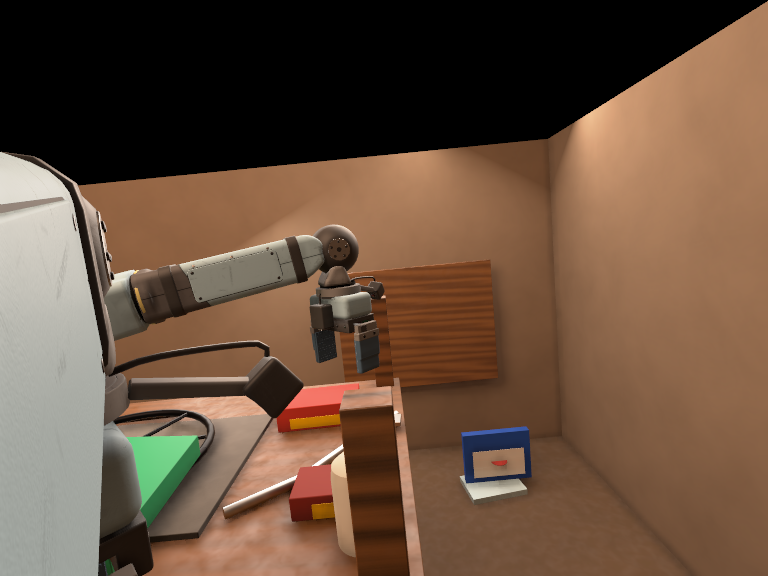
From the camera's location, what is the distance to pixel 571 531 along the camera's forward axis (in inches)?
66.07

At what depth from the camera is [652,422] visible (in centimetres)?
156.0

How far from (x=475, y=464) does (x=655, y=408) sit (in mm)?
863

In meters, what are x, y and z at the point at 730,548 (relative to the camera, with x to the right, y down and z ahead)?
(1.097, 0.825, 1.238)

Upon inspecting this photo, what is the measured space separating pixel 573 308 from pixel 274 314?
1705mm

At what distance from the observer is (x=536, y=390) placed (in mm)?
2411

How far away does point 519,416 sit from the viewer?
2.430 metres

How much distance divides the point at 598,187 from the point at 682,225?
53.4 centimetres

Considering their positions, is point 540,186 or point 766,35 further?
point 540,186

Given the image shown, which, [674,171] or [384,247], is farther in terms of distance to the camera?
[384,247]

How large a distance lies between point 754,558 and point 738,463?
27.2 cm

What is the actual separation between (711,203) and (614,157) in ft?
1.773

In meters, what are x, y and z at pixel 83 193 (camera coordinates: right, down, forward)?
(-1.738, -0.546, 2.262)

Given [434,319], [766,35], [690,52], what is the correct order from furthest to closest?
[434,319] → [690,52] → [766,35]

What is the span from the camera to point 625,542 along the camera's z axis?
1.593m

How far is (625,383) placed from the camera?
5.635 feet

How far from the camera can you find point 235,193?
2266 mm

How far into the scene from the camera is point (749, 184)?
1058 mm

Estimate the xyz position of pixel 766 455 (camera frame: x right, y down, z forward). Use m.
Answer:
(1.061, 0.465, 1.085)

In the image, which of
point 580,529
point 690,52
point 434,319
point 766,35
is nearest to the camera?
point 766,35

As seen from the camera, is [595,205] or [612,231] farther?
[595,205]

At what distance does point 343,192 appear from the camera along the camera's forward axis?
7.443 ft

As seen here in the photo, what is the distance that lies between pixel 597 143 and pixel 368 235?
1.229 metres
